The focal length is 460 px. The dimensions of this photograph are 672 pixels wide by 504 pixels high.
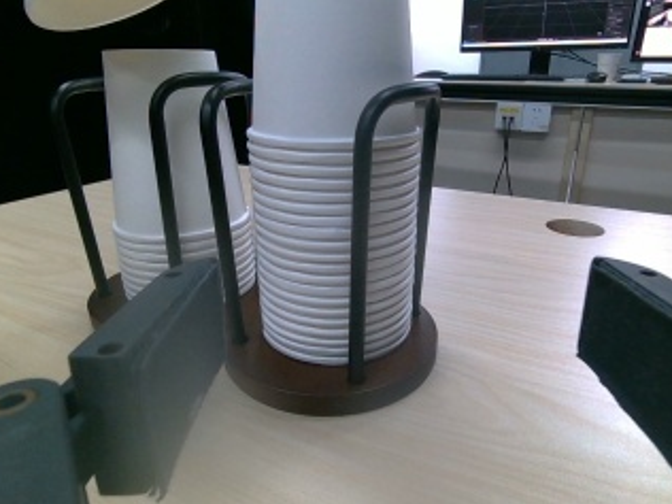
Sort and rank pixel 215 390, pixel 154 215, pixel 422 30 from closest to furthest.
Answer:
1. pixel 215 390
2. pixel 154 215
3. pixel 422 30

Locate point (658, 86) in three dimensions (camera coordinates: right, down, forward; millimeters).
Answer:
(732, -377, 1001)

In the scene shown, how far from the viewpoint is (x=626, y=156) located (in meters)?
1.377

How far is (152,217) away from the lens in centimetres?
23.7

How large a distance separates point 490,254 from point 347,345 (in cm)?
19.1

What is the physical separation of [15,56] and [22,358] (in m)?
0.890

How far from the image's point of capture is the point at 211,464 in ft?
0.563

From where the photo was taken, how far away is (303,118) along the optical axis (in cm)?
17.0

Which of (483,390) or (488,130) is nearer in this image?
(483,390)

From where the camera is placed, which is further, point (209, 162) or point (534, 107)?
point (534, 107)

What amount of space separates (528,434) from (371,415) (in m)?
0.063

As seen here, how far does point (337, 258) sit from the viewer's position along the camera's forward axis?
0.186 m

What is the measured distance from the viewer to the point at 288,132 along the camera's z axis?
0.570 feet

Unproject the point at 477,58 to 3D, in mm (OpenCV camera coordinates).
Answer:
(741, -1013, 2371)

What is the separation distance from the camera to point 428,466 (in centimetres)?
16.6

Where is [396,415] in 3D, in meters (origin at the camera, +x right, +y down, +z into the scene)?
(0.025, 0.068, 0.191)

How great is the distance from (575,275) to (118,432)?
1.042 feet

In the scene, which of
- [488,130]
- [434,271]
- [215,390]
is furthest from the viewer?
[488,130]

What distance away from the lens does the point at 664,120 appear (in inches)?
51.06

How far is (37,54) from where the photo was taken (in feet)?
3.018

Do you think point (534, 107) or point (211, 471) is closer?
point (211, 471)

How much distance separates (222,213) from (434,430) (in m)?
0.125

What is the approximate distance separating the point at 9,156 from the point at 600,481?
3.509 feet
